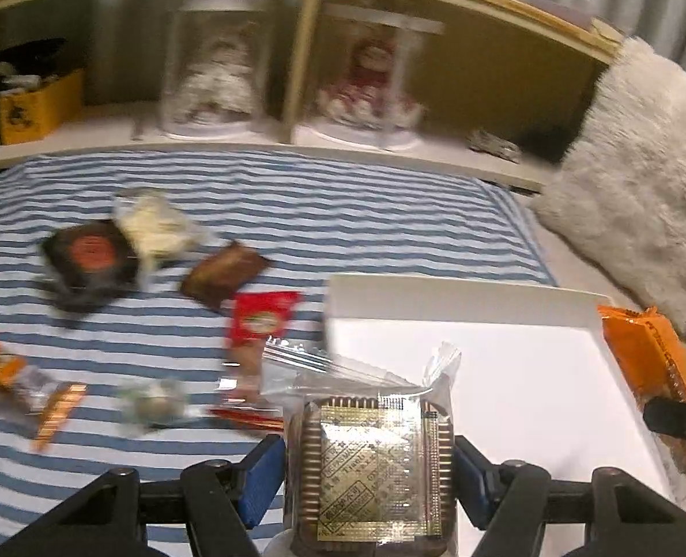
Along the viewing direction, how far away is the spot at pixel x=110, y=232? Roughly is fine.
35 cm
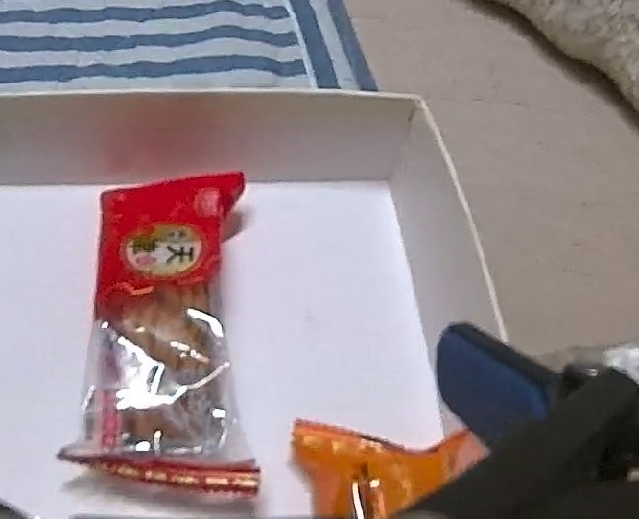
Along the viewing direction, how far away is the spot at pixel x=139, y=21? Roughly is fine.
35 cm
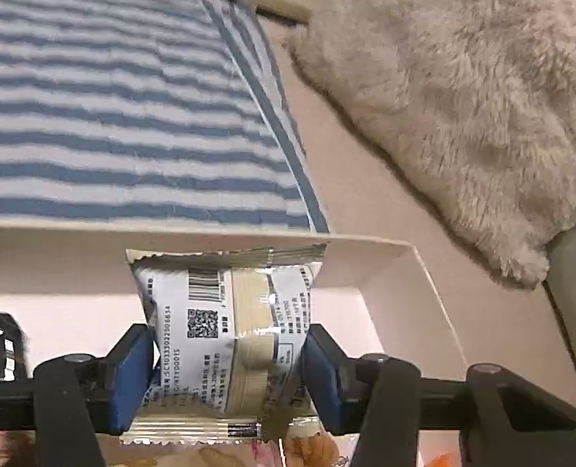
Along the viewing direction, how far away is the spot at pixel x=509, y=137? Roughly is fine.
41 cm
